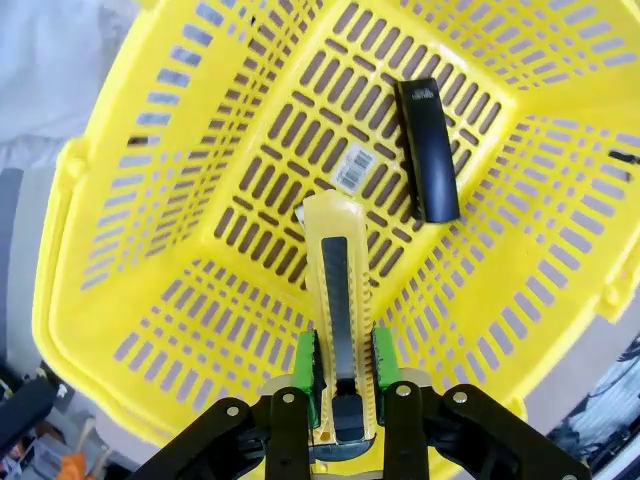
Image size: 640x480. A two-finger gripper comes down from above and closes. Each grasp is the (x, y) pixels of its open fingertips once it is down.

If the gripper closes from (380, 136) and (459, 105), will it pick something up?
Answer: Yes

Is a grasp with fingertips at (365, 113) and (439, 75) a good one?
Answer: No

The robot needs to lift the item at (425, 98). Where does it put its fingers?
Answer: [[395, 151], [453, 143]]

